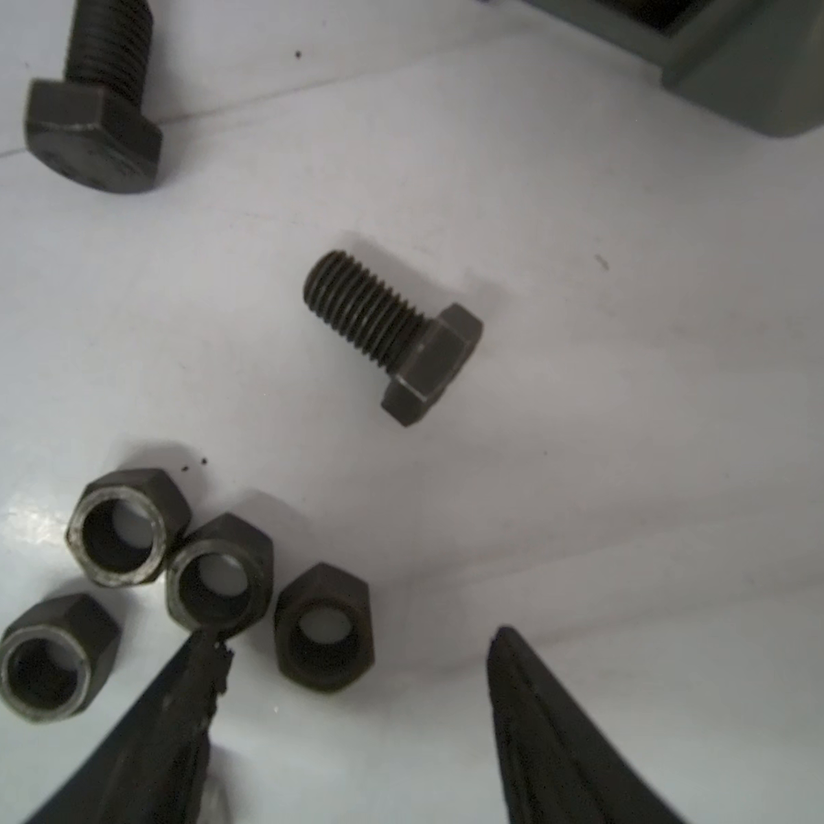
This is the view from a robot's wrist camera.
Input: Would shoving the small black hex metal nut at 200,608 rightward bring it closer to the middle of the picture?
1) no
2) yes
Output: 2
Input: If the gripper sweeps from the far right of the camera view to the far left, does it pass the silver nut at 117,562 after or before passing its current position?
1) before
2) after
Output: 2
